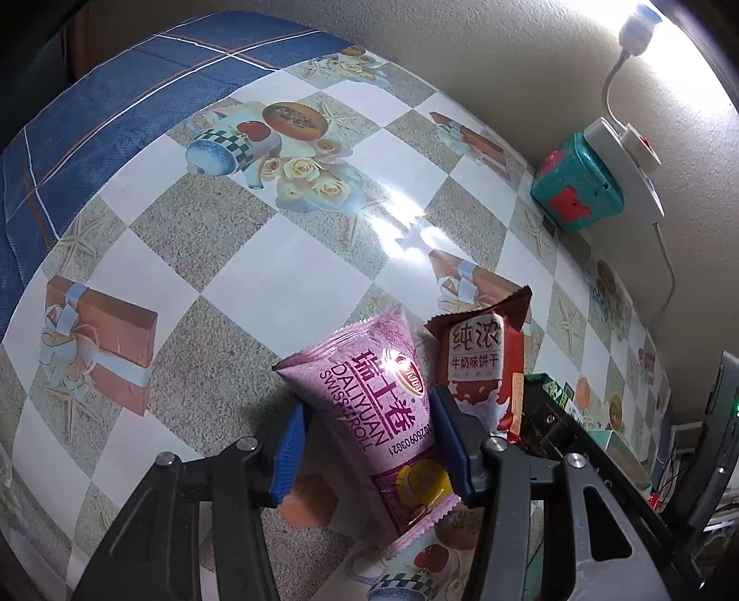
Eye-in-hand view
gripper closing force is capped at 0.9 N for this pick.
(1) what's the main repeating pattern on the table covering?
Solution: grey and white checks
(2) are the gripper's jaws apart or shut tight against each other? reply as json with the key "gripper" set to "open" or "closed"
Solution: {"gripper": "open"}
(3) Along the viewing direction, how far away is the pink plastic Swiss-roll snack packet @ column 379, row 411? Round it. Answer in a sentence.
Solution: The camera's distance to the pink plastic Swiss-roll snack packet @ column 379, row 411 comes out to 10 cm.
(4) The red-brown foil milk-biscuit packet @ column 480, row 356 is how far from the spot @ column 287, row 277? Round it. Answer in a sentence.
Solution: A straight line from the spot @ column 287, row 277 to the red-brown foil milk-biscuit packet @ column 480, row 356 would be 10 cm long.
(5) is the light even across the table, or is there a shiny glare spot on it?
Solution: there's a bright glare spot
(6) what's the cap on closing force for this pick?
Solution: 0.9 N
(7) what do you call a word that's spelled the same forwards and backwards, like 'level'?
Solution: it's called a palindrome.
